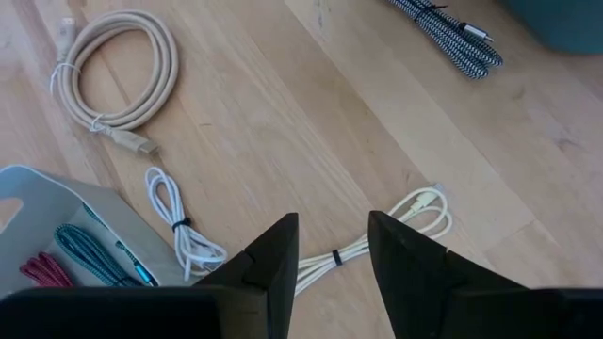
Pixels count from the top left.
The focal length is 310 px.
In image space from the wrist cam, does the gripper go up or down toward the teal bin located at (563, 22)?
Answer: up
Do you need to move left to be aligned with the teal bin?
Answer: no
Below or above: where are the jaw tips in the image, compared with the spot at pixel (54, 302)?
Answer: above
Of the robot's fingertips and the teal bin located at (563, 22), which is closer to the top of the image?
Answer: the teal bin located at (563, 22)
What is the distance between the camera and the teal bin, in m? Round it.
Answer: 0.22
